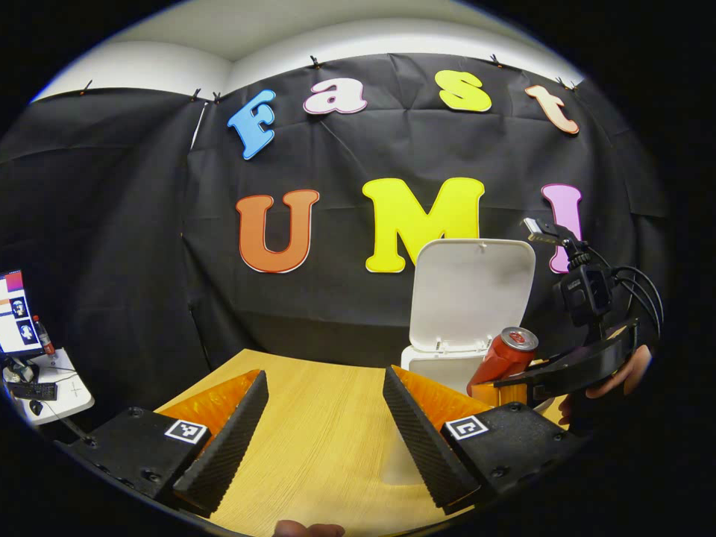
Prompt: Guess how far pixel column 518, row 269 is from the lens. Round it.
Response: Roughly 29 centimeters from the viewpoint.

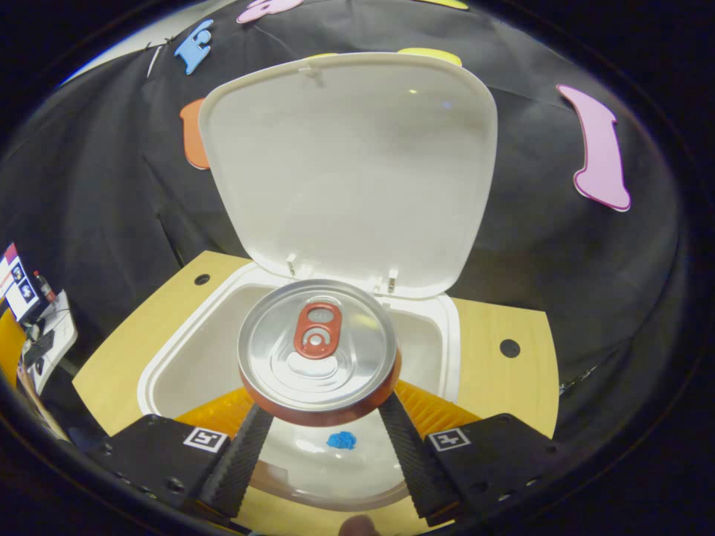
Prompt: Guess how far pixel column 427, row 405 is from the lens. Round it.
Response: Roughly 10 centimeters from the viewpoint.

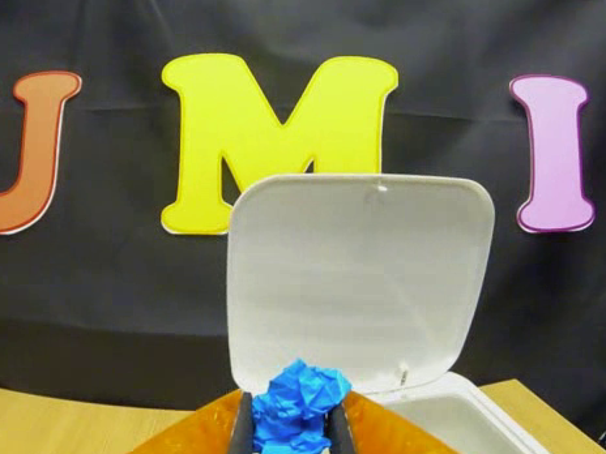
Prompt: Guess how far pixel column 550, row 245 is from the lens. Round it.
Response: Roughly 59 centimeters from the viewpoint.

